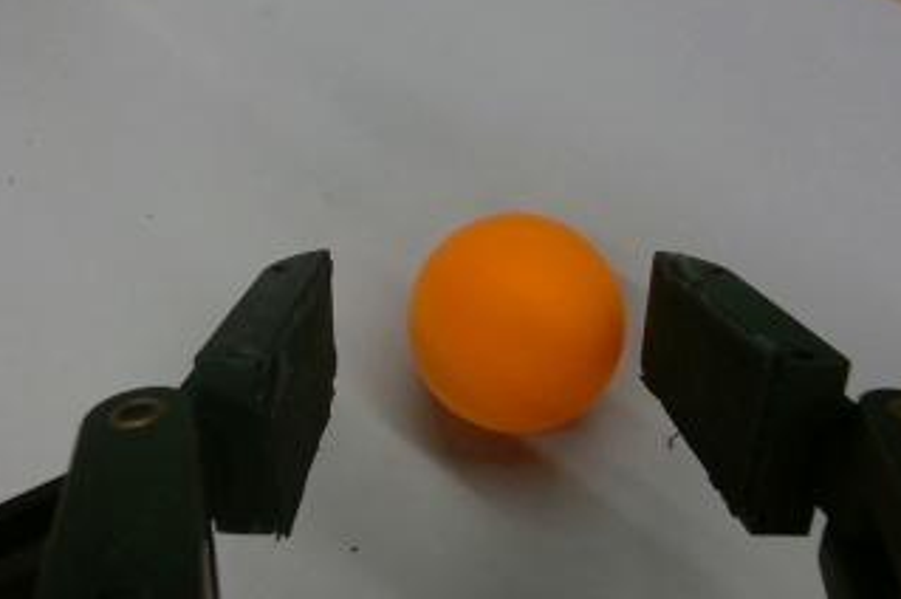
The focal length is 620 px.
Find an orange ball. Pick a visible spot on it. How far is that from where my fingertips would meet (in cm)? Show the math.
Where the fingertips would meet: at (488, 295), depth ≈ 11.2 cm
Orange ball: at (518, 326), depth ≈ 9.8 cm
Forward = object depth - fingertip depth = 9.8 - 11.2 = -1.4 cm
Right of the fingertips ≈ 0.4 cm
Down from the fingertips ≈ 0.4 cm
Distance = √(forward² + right² + down²) = √((-1.4)² + 0.4² + 0.4²) = 1.5 cm
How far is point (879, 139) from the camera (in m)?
0.155
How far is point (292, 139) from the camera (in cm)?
15.4
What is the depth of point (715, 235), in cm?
14.3
